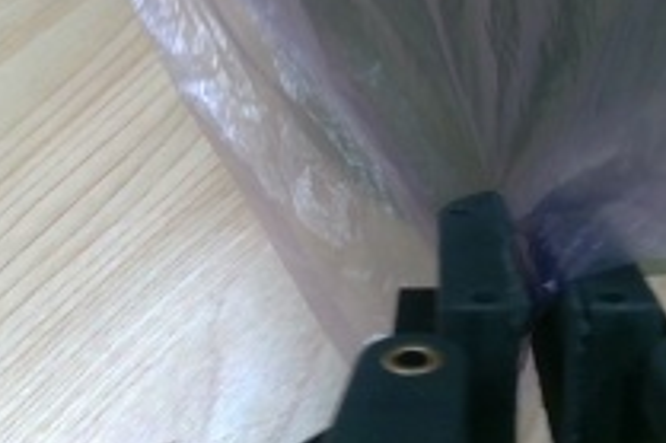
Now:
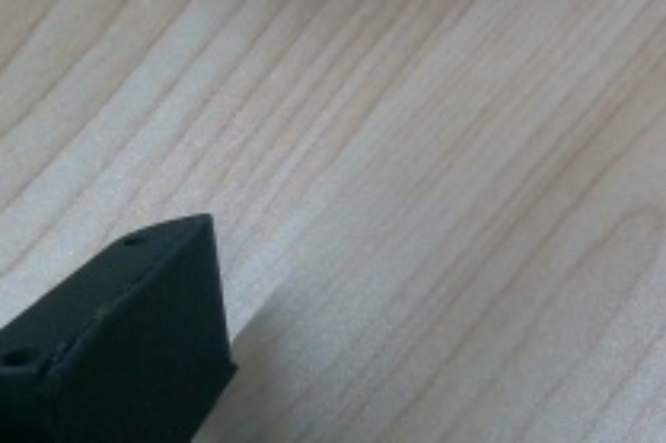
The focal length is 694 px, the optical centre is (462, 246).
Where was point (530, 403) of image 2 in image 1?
out of view
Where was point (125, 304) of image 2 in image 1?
on the gripper
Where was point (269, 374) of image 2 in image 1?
out of view
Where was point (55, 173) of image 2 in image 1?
out of view
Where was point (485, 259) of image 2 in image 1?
out of view
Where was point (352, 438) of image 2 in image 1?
out of view
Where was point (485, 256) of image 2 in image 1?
out of view
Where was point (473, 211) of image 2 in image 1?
out of view
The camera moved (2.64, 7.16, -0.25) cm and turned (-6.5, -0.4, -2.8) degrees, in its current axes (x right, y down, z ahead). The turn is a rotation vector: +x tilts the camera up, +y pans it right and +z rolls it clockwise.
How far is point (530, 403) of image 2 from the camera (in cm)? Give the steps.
Match in image 1: out of view, so can't triangulate
Estimated depth ≈ 9.8 cm
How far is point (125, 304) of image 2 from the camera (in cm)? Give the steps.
Match in image 1: it moves with the camera, so can't triangulate
Estimated depth ≈ 7.0 cm
